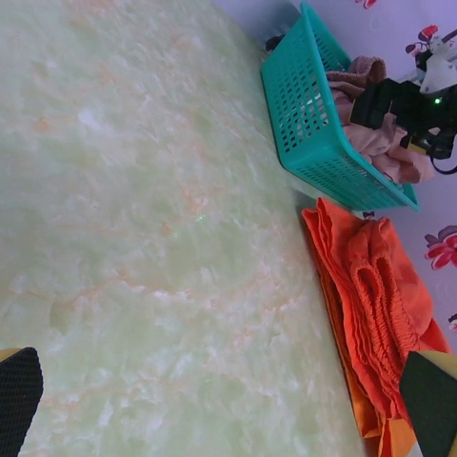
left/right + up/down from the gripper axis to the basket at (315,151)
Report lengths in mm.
right by 121, then down by 77

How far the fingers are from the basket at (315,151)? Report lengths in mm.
430

